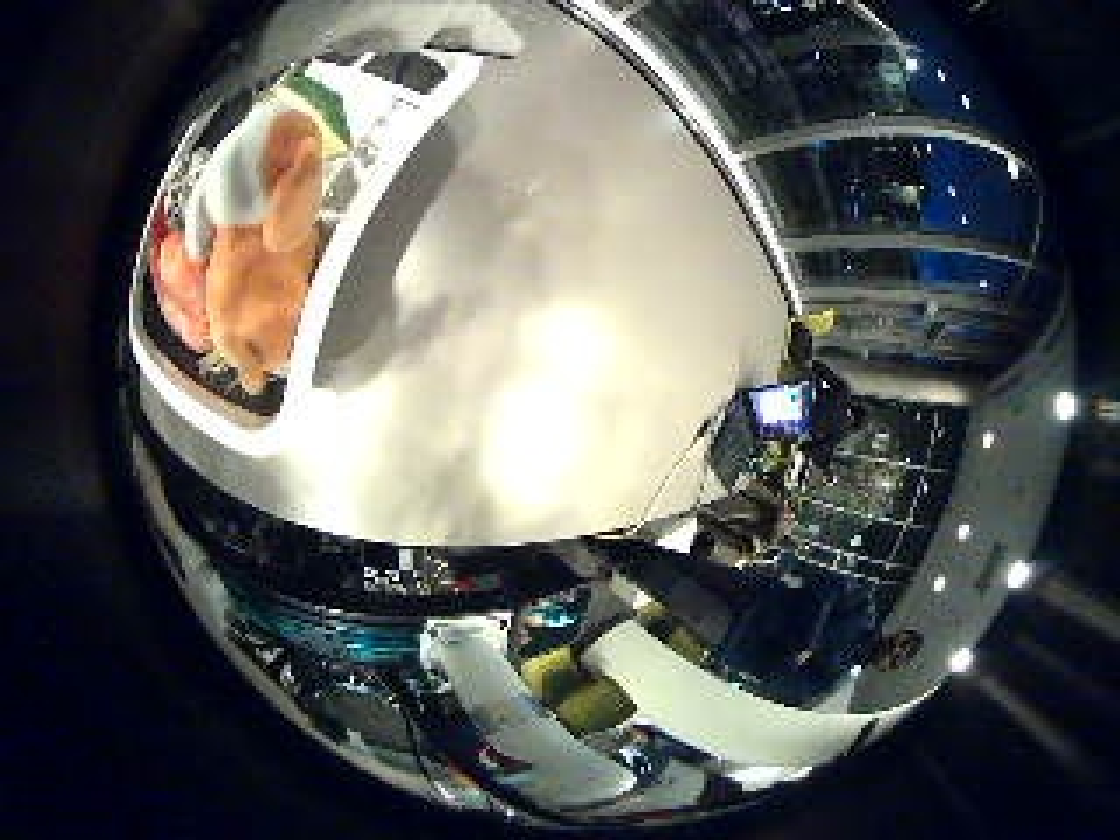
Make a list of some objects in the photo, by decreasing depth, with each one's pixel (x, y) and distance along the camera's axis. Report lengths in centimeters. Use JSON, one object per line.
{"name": "laptop", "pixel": [778, 411], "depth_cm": 76.6}
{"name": "white table", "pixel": [544, 309], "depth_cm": 35.0}

